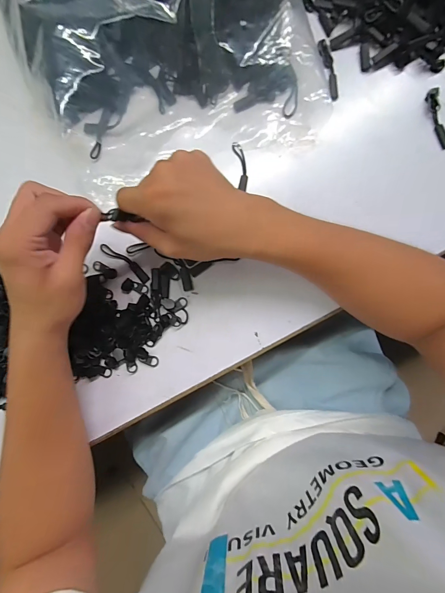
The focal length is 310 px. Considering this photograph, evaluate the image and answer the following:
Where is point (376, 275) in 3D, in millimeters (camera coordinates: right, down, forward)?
(135, -19, 268)

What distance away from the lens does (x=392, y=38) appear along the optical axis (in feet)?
1.028

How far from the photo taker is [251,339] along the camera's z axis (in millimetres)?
315

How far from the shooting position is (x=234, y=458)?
1.220 ft

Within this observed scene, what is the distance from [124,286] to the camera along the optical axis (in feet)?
1.039

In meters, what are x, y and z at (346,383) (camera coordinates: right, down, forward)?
(0.156, 0.109, 0.383)

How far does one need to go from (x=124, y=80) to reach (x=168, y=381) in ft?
1.047

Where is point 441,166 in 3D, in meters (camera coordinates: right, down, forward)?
(0.226, -0.135, 0.316)

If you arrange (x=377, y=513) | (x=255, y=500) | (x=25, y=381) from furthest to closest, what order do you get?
(x=255, y=500)
(x=25, y=381)
(x=377, y=513)

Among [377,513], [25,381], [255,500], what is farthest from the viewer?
[255,500]

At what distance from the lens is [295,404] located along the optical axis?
406mm

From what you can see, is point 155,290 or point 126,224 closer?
point 126,224

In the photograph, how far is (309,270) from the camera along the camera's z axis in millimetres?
263

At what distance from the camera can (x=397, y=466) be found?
239 millimetres

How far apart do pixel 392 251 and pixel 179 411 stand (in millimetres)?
312

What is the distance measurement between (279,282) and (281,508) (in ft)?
0.694

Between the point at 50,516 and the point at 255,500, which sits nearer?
the point at 50,516

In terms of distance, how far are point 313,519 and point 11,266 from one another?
29.8 centimetres

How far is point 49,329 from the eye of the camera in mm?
233

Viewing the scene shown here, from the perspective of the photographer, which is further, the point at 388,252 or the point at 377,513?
the point at 388,252

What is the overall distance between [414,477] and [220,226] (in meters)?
0.228

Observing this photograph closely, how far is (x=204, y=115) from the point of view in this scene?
325 mm

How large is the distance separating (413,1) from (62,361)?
47.0 centimetres
